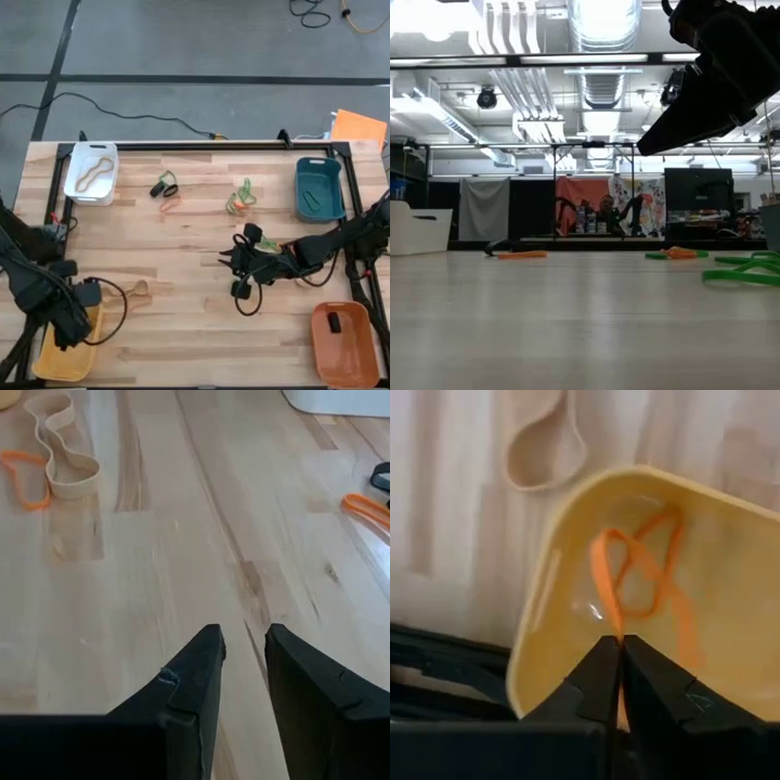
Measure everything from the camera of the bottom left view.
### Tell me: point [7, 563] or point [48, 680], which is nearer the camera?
Point [48, 680] is in front.

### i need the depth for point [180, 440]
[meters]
Point [180, 440] sits about 0.362 m away.

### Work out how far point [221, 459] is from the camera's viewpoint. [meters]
Maybe 0.349 m.

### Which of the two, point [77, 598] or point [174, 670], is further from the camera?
That's point [77, 598].

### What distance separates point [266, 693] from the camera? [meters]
Its depth is about 0.211 m.

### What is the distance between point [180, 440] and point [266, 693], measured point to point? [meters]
Around 0.269 m, point to point.

